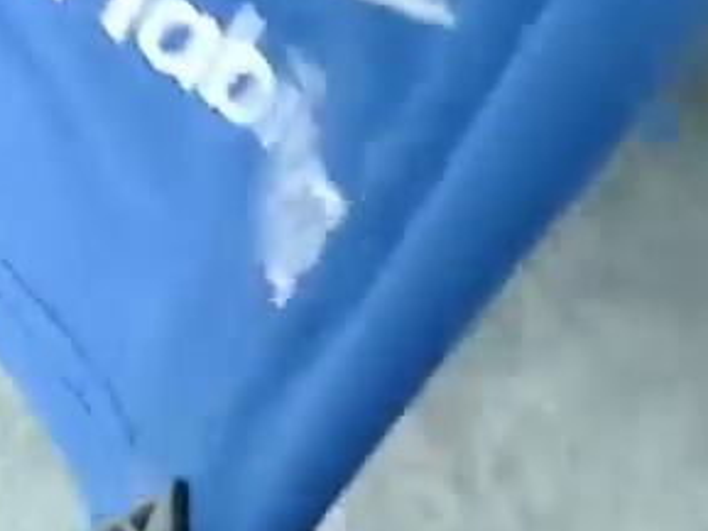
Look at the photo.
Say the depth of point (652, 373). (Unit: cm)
19.6 centimetres
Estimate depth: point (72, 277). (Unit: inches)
8.4 inches
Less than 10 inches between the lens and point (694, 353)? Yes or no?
yes
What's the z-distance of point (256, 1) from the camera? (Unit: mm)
194 millimetres
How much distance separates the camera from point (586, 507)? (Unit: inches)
8.0 inches
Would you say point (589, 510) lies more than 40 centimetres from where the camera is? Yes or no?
no
